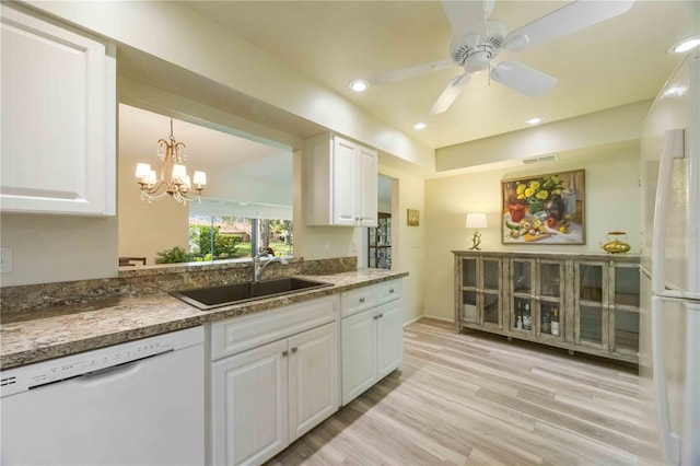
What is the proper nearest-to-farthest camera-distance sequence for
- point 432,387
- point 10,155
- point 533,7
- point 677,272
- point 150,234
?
point 677,272 → point 10,155 → point 533,7 → point 432,387 → point 150,234

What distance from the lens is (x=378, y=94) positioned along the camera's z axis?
7.64 ft

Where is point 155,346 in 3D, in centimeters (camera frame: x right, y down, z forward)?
(-76, 44, 107)

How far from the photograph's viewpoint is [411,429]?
181 cm

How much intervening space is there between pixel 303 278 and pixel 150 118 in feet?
8.28

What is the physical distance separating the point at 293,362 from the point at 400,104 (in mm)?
2257

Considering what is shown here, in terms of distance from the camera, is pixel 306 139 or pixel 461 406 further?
pixel 306 139

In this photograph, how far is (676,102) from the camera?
2.90ft

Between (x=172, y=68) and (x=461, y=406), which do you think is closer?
(x=172, y=68)

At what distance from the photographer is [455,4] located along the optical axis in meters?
1.15

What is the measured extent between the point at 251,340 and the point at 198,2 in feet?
5.89

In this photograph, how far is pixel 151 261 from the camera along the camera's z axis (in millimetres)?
4738

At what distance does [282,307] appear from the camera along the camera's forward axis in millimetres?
1532

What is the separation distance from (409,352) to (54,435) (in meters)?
2.71

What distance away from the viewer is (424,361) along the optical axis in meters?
2.76

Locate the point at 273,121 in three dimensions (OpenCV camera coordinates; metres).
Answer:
(-0.59, -0.86, 2.12)

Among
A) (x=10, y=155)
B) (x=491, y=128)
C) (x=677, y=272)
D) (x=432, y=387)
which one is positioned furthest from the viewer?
(x=491, y=128)

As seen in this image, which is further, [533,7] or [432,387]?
[432,387]

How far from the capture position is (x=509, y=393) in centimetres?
222

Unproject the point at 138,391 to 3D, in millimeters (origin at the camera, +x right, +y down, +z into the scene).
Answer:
(-796, 595, 1030)

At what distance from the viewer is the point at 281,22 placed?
62.3 inches

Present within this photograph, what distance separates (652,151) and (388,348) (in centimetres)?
205

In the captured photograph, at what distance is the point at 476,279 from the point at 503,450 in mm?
2062
